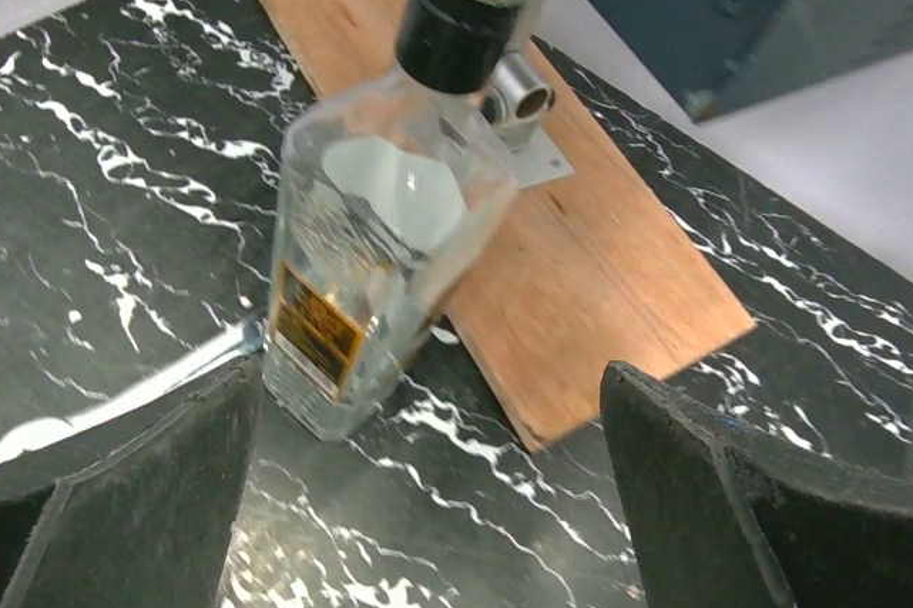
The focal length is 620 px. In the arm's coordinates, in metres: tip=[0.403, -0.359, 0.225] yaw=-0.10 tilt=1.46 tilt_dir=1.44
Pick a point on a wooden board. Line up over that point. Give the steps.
Wooden board: at (590, 289)
Where the gripper would land: (319, 544)
Error right in the picture ≈ 0.168 m
Error up in the picture ≈ 0.178 m
Picture right, in the arm's axes = (cos(yaw), sin(yaw)) = (cos(-0.10), sin(-0.10)) = (0.995, -0.100)
Picture up, in the arm's axes = (-sin(yaw), cos(yaw)) = (0.100, 0.995)
Move = error right * picture right + error up * picture up = 0.168 * (0.995, -0.100) + 0.178 * (0.100, 0.995) = (0.185, 0.160) m
Goal = tip + move = (0.403, -0.359) + (0.185, 0.160) = (0.588, -0.199) m
Length of the move = sqrt(0.185^2 + 0.160^2) = 0.245 m
Lined up already (within 0.02 m)? 0.245 >= 0.02, so no
